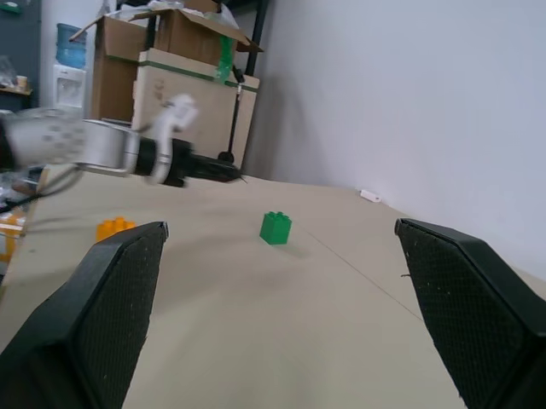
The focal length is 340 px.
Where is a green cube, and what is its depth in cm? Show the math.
Position in the image: (275, 226)
Edges: (271, 245), (279, 212)
Size in the image = √((279 - 271)² + (245 - 212)²) = 34 px
Actual size ≈ 4.8 cm
Distance = focal length × actual size / size in the image = 340 × 4.8 / 34 = 48.0 cm
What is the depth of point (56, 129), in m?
0.32
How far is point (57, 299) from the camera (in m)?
0.06
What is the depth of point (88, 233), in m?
0.40
